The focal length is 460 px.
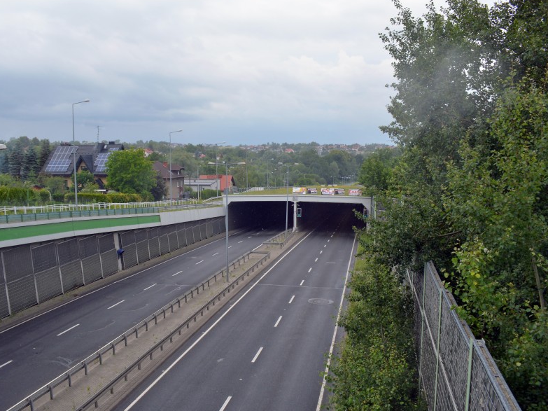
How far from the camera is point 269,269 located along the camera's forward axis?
4256cm

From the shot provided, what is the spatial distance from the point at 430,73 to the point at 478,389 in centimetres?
1320

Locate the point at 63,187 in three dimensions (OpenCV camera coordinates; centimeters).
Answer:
(-3148, -271, 6779)

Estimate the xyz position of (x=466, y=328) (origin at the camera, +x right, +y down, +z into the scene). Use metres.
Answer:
(3.18, 2.04, 7.70)

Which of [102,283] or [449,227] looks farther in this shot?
[102,283]

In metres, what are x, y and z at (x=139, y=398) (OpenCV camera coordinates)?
(-5.28, 7.56, 17.94)

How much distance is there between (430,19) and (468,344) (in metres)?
16.4

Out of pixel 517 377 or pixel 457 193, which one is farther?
pixel 457 193

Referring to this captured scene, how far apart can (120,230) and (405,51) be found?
97.1 feet

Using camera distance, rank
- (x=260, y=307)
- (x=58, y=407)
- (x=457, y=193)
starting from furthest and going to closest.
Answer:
(x=260, y=307) → (x=58, y=407) → (x=457, y=193)

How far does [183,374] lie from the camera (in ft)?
66.1

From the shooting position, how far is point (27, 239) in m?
28.6

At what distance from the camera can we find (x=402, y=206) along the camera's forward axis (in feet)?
47.6

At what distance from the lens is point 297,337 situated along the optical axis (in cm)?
2510

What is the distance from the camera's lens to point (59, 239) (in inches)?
1287

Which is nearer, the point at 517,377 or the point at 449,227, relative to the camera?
the point at 517,377

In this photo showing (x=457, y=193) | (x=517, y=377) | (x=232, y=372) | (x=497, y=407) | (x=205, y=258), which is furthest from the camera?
(x=205, y=258)

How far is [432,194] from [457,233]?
2.74 m

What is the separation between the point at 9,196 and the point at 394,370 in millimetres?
36284

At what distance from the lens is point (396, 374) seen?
478 inches

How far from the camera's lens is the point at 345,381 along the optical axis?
13.0 meters

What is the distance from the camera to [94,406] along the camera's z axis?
55.2ft

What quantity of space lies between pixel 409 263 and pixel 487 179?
554 cm
